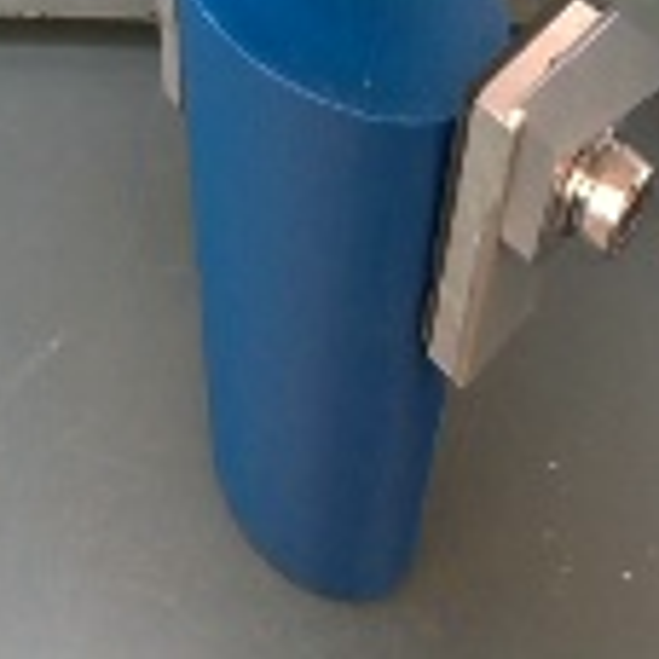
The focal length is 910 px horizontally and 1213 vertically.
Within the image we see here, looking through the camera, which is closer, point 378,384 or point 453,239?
point 453,239

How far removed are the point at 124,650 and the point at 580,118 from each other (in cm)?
12.4

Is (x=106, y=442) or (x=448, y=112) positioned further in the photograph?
(x=106, y=442)

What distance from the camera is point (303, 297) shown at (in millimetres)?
138

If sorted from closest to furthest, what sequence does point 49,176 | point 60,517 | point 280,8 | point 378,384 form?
point 280,8 → point 378,384 → point 60,517 → point 49,176

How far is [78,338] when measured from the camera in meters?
0.222

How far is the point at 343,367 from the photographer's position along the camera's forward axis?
0.481 ft

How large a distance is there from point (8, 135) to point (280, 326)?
0.148 m

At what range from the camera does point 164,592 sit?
0.623 ft

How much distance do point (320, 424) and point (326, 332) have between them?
0.066ft

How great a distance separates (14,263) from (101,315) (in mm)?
29

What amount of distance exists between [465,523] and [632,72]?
0.107m

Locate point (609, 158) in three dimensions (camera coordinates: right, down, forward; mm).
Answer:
(34, -16, 113)

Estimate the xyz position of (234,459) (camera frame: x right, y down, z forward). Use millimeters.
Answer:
(-20, 20, 185)

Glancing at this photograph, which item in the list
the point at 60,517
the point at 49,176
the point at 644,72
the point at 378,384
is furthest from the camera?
the point at 49,176

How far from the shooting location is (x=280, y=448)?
16.7 cm

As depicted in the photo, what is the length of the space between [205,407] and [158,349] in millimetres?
18

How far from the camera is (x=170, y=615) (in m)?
0.187

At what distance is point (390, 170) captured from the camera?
12.3cm

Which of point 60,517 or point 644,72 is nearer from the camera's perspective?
point 644,72

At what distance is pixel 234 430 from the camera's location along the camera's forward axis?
178 millimetres

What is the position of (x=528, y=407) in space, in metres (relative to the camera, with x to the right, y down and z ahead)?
(0.047, 0.014, 0.216)

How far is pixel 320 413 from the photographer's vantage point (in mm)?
156
